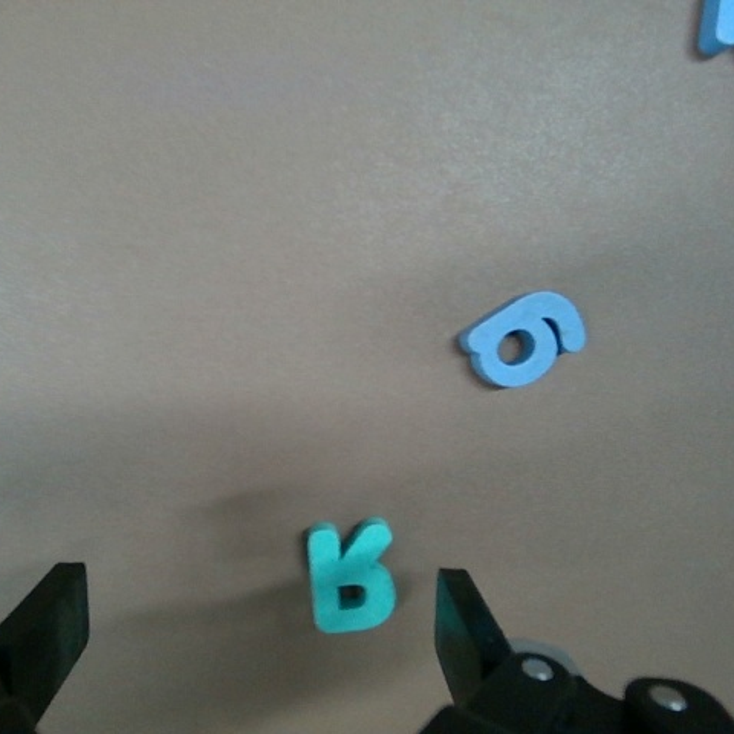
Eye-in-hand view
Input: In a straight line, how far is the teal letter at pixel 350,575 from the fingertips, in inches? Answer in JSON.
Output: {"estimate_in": 1.2}
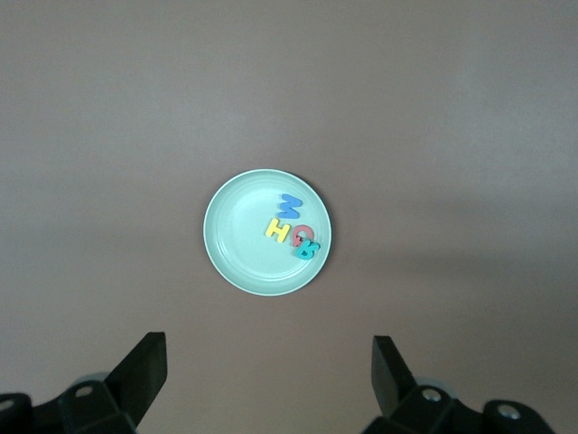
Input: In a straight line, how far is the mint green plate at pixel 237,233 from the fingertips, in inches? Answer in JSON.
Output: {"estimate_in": 16.2}
